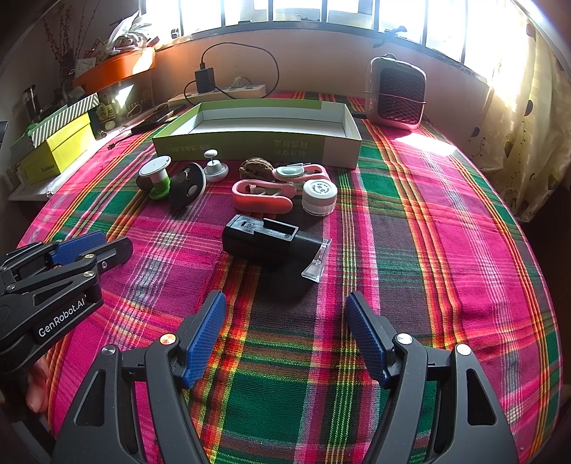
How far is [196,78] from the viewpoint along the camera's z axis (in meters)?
0.408

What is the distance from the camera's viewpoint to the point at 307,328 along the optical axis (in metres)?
0.113

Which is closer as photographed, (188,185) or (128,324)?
(128,324)

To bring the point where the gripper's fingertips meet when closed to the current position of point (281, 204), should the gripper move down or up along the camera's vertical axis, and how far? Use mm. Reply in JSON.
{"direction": "up", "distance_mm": 62}

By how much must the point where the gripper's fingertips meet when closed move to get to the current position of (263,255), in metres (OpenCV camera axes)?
(-0.013, -0.027, 0.002)

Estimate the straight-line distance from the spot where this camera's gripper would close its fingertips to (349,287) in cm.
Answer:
4.0

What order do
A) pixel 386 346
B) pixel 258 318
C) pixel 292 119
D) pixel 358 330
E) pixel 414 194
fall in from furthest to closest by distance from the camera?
pixel 292 119 > pixel 414 194 > pixel 258 318 > pixel 358 330 > pixel 386 346

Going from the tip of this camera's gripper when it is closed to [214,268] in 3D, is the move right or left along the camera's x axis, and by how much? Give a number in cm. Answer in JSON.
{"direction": "left", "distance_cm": 4.7}

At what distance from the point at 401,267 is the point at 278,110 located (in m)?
0.292

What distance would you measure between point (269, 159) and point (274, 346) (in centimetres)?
18.4

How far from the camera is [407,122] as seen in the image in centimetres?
30.9

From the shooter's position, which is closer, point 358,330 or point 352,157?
point 358,330

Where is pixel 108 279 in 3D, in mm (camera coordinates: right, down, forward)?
(-136, 31, 128)

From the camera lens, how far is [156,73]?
460mm

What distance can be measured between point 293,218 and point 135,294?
13.0cm

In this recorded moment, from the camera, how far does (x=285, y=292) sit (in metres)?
0.128

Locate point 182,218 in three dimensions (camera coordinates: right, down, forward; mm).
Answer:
(-84, -18, 170)

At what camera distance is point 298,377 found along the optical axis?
95 millimetres

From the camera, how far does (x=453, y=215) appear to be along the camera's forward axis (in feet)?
0.576

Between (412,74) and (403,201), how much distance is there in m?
0.270

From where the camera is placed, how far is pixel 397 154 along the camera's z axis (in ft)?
0.828

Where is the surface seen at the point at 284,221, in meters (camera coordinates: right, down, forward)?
(0.000, -0.014, 0.167)

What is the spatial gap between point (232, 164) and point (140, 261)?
13.8 cm

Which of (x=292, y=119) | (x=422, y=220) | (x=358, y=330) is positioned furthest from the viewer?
(x=292, y=119)

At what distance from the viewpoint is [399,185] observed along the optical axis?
20.3 centimetres

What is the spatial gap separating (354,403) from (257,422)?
1.93 inches

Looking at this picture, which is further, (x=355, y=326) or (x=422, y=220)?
(x=422, y=220)
